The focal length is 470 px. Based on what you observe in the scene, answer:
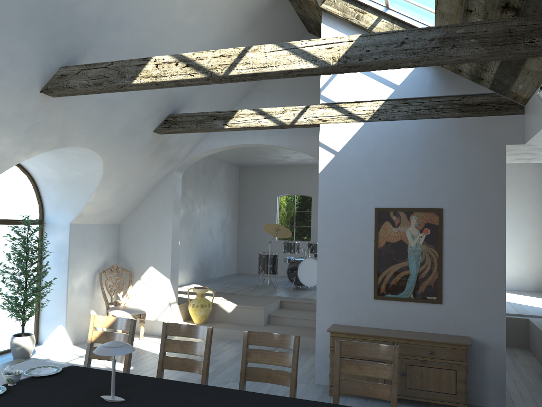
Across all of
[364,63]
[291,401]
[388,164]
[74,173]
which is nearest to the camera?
[291,401]

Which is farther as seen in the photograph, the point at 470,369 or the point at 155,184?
the point at 155,184

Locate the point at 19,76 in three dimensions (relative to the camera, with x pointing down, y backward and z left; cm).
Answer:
(-116, -430, 230)

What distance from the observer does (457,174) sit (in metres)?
5.15

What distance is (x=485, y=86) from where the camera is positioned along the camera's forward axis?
5077 millimetres

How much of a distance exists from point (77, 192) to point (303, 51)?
4447mm

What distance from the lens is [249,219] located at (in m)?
12.8

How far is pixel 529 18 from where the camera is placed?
3.22m

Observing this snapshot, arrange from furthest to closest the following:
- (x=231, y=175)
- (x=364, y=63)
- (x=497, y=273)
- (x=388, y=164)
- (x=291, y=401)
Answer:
(x=231, y=175), (x=388, y=164), (x=497, y=273), (x=364, y=63), (x=291, y=401)

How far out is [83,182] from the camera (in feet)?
21.9

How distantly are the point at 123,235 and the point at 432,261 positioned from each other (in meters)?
5.15

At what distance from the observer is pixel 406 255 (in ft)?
17.3

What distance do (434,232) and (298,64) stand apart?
2.58 metres

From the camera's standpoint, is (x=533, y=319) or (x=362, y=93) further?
(x=533, y=319)

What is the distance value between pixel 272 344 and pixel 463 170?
2.93 m

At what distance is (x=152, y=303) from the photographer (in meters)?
7.76

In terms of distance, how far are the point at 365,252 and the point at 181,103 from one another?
3.15 meters

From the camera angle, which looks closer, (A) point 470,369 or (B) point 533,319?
(A) point 470,369

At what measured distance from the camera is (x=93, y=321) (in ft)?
13.9

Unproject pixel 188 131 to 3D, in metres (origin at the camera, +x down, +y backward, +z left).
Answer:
(-0.98, -6.35, 1.12)

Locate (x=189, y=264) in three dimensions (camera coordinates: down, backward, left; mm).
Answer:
(1348, -10352, 1804)

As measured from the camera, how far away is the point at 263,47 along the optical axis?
3.84 metres

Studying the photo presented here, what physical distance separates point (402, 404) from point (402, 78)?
3.59 meters
